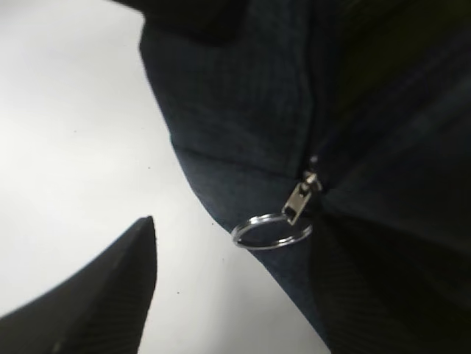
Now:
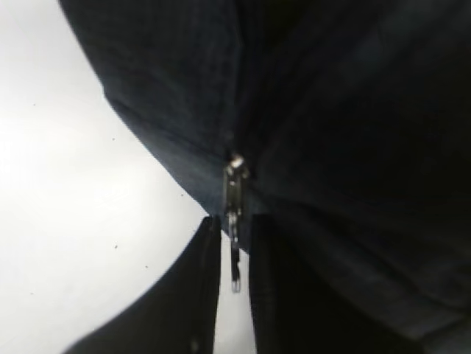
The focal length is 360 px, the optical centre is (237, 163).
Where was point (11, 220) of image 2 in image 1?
[39, 247]
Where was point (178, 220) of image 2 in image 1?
[197, 253]
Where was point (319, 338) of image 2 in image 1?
on the gripper
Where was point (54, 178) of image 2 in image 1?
[82, 208]
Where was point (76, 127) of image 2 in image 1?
[104, 159]
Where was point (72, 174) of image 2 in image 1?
[98, 204]
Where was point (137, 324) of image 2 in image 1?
on the gripper
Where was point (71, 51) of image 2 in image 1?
[101, 86]
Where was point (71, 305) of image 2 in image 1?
hidden
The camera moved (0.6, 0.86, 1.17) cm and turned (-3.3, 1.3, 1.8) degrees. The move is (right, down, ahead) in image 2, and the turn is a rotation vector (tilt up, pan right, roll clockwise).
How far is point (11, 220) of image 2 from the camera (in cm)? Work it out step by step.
Same point in image 1: (39, 247)
Lens distortion: small
Corrected for the turn = (39, 247) rotated by (3.3, -1.3, -1.8) degrees = (33, 233)
Shift in x = 33 - 11 = 22 px
Pixels from centre = 33 - 237 = -204 px
Depth = (focal length * move right - pixels from centre * move ahead) / shift = (360 * 0.6 - (-204) * 1.17) / 22 = (216 - (-238.68)) / 22 = 454.68 / 22 = 20.7 cm
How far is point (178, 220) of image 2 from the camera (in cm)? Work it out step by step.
Same point in image 1: (197, 253)
Lens distortion: small
Corrected for the turn = (197, 253) rotated by (3.3, -1.3, -1.8) degrees = (192, 233)
Shift in x = 192 - 178 = 14 px
Pixels from centre = 192 - 237 = -45 px
Depth = (focal length * move right - pixels from centre * move ahead) / shift = (360 * 0.6 - (-45) * 1.17) / 14 = (216 - (-52.65)) / 14 = 268.65 / 14 = 19.2 cm
